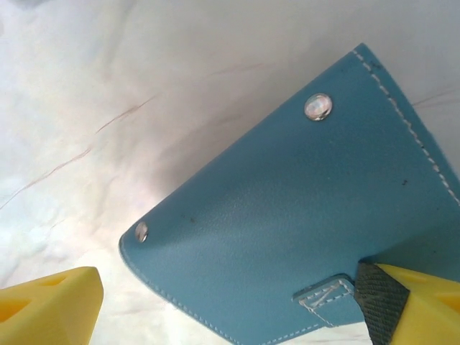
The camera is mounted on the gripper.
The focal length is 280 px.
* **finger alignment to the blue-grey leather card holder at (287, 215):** 1.8 centimetres right, then 2.1 centimetres up
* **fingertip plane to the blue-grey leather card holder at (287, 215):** 0.6 centimetres
